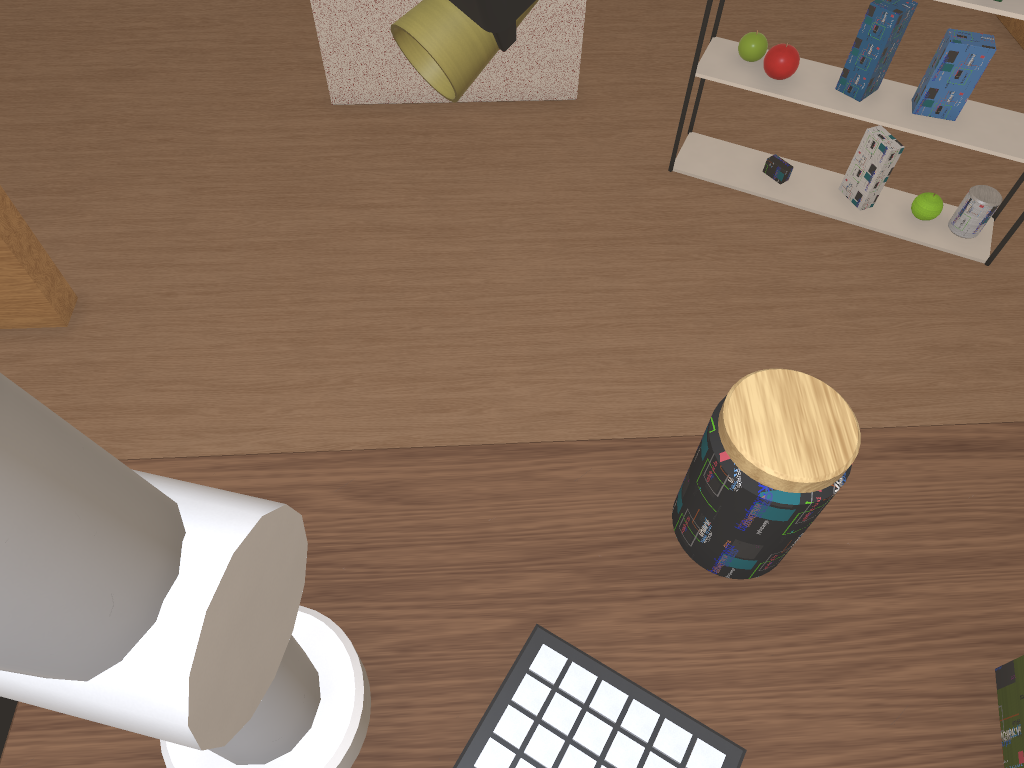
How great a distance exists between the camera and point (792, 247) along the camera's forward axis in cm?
180.0

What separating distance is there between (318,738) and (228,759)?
4.3 cm

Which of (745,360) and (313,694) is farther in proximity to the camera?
(745,360)

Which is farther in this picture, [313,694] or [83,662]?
[313,694]

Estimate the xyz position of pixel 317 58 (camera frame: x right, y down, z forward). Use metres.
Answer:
(-0.586, -0.981, 2.234)

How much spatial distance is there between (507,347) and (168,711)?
1.408 metres

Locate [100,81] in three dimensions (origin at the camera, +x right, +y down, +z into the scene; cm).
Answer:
(-119.3, -87.7, 215.0)

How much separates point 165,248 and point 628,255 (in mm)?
1104

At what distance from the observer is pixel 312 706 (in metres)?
0.375

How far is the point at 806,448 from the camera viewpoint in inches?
14.56

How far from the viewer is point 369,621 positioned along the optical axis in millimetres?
447

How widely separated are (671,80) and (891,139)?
2.291 ft

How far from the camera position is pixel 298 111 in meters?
2.082

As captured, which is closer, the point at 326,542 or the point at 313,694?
the point at 313,694

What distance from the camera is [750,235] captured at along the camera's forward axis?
5.979 ft

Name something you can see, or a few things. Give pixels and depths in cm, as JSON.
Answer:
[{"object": "jar", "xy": [764, 471], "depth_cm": 36.4}]

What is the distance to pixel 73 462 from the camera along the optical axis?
0.171 meters

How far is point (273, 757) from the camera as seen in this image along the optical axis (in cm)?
36.8
